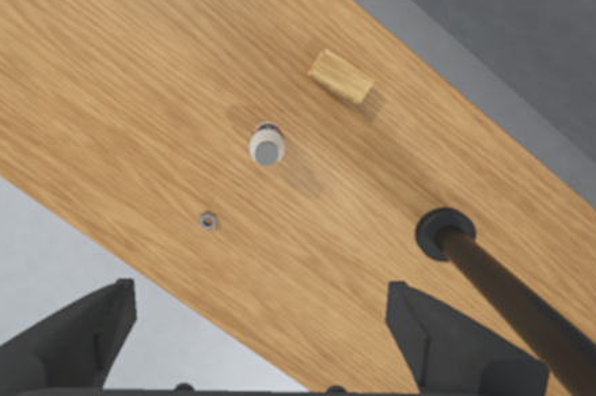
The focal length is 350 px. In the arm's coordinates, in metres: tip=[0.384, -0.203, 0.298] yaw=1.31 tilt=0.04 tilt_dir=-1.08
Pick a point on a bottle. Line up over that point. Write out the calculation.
Bottle: at (266, 144)
Where the gripper would land: (268, 147)
Gap right in the image ≈ -0.002 m
Gap up in the image ≈ 0.004 m
Image right, in the arm's axes = (cos(yaw), sin(yaw)) = (cos(1.31), sin(1.31)) = (0.258, 0.966)
Image up, in the arm's axes = (-sin(yaw), cos(yaw)) = (-0.966, 0.258)
Move = gap right × image right + gap up × image up = -0.002 × (0.258, 0.966) + 0.004 × (-0.966, 0.258) = (-0.004, -0.001) m
Goal = tip + move = (0.384, -0.203) + (-0.004, -0.001) = (0.380, -0.204) m
Length of the move = √((-0.004)² + (-0.001)²) = 0.004 m
Lined up to begin with (within 0.02 m)? 0.004 < 0.02, so yes
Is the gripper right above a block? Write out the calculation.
Block: at (341, 76)
Where the gripper would land: (268, 147)
Gap right in the image ≈ 0.099 m
Gap up in the image ≈ 0.084 m
Image right, in the arm's axes = (cos(yaw), sin(yaw)) = (cos(1.31), sin(1.31)) = (0.258, 0.966)
Image up, in the arm's axes = (-sin(yaw), cos(yaw)) = (-0.966, 0.258)
Move = gap right × image right + gap up × image up = 0.099 × (0.258, 0.966) + 0.084 × (-0.966, 0.258) = (-0.056, 0.117) m
Goal = tip + move = (0.384, -0.203) + (-0.056, 0.117) = (0.328, -0.086) m
Length of the move = √((-0.056)² + 0.117²) = 0.130 m
Lined up (within 0.02 m)? 0.130 ≥ 0.02, so no
